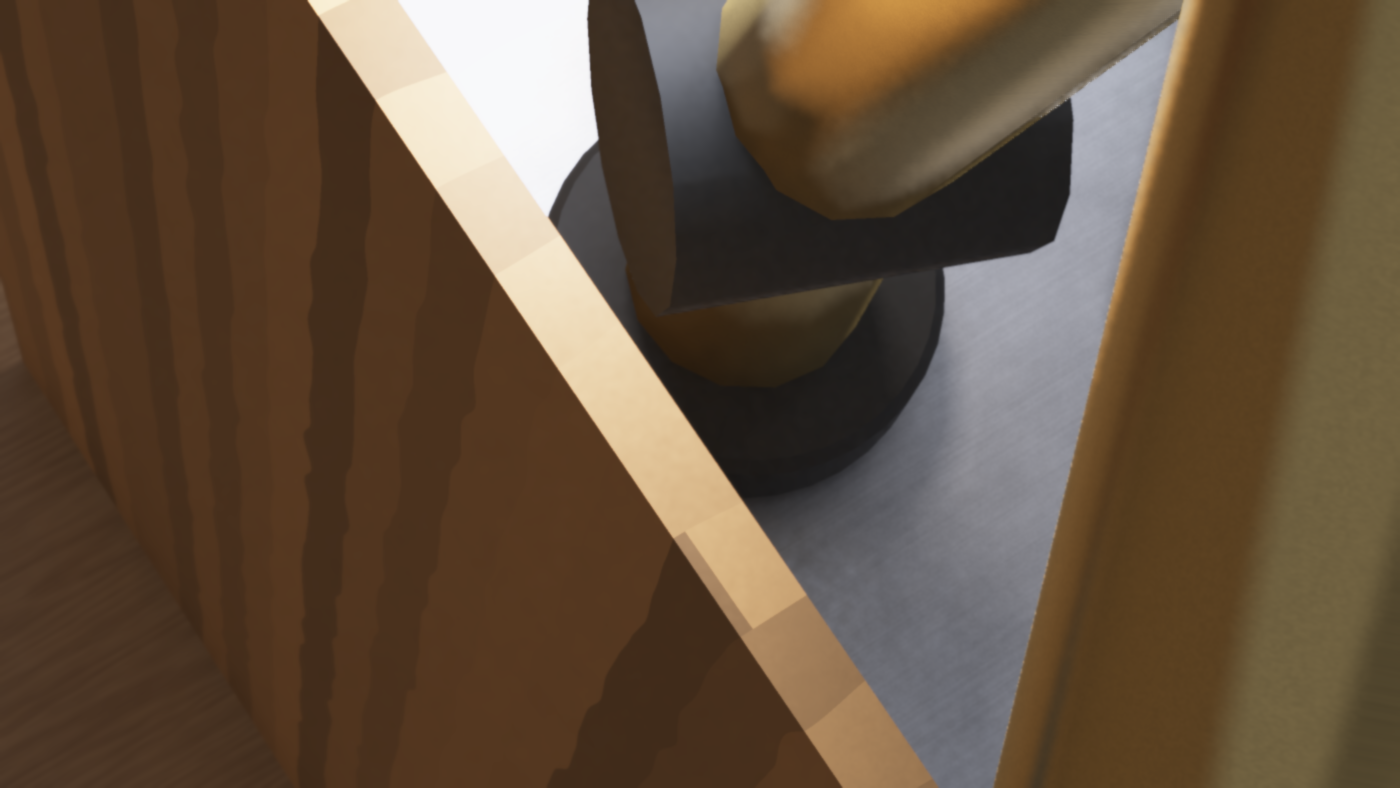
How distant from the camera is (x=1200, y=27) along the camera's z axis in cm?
34.5

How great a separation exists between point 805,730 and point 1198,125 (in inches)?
14.76

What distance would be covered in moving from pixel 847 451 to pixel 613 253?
9.9 centimetres

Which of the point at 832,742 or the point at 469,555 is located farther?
the point at 469,555

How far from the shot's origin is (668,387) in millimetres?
917

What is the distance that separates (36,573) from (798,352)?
3.445 feet

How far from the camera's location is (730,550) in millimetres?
709

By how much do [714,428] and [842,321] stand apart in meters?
0.06

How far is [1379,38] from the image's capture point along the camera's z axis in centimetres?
32.1

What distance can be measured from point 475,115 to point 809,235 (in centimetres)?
9.6

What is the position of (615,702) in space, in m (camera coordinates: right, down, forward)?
(-0.026, 0.093, 0.865)

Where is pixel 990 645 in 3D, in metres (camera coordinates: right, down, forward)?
(0.096, 0.083, 0.942)

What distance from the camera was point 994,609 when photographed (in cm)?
94.6

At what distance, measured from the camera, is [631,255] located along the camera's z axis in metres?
0.82

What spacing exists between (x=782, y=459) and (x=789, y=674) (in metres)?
0.22

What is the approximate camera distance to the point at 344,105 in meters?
0.76

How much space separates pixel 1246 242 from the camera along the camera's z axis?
13.13 inches

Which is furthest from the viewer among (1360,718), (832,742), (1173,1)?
(832,742)

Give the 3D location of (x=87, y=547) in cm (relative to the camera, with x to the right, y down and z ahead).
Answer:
(-39.4, 9.9, 184.0)

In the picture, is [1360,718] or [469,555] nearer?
[1360,718]

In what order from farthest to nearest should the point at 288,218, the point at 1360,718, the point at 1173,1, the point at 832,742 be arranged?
the point at 288,218
the point at 832,742
the point at 1173,1
the point at 1360,718

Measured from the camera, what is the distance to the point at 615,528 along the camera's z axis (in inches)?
29.65

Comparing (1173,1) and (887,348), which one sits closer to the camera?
(1173,1)
